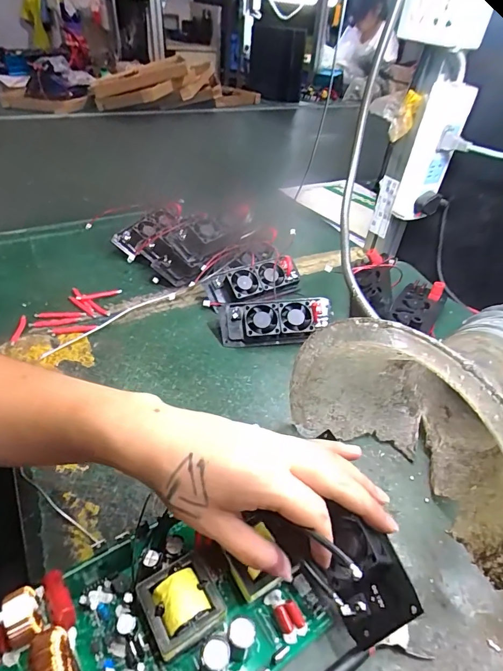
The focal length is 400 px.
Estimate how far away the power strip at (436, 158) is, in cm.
55.0
